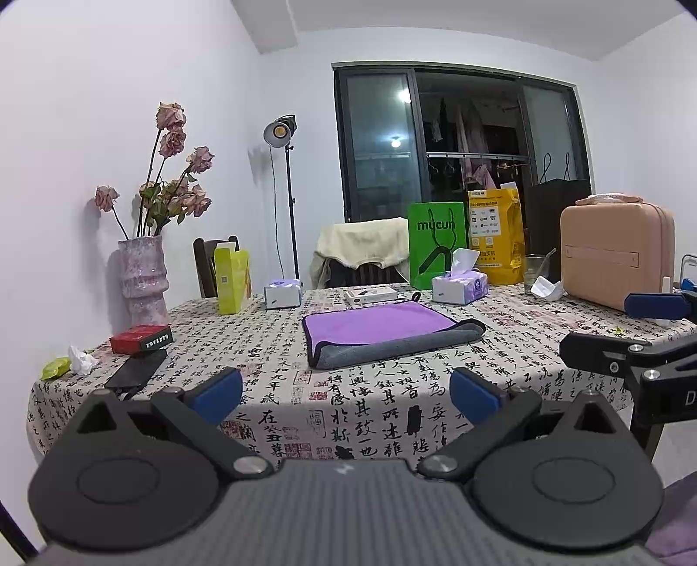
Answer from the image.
**The towel at x=384, y=329 or the surface at x=547, y=520, farther from camera? Reply in plain English.**
The towel at x=384, y=329, I'd say.

**I need to know if the tissue pack at x=460, y=290 is closer than 50 centimeters to the camera.**
No

**How far does the tissue pack at x=460, y=290 sit from the towel at x=384, y=329? Measure in cm. Reply in plain English.**
Somewhere around 25.2 centimeters.

**Which is the more faraway one, the flat white box at x=370, y=295 or the surface at x=236, y=99? Reply in plain English.**
The surface at x=236, y=99 is deeper.

**From the camera's point of view, is the surface at x=491, y=192 or the surface at x=461, y=152 farther away? Reply in plain English.**
The farther one is the surface at x=461, y=152.

**Say the depth of the surface at x=120, y=309. Measure in cm. Reply in plain English.**
Roughly 72.6 centimeters.

**Q: distance between the flat white box at x=370, y=295 and the surface at x=520, y=98? Measure in cm. Reply in plain English.**
About 272.4 centimeters apart.

**Which is the more faraway one, the surface at x=520, y=98 or the surface at x=544, y=414? Reply in plain English.**
It would be the surface at x=520, y=98.

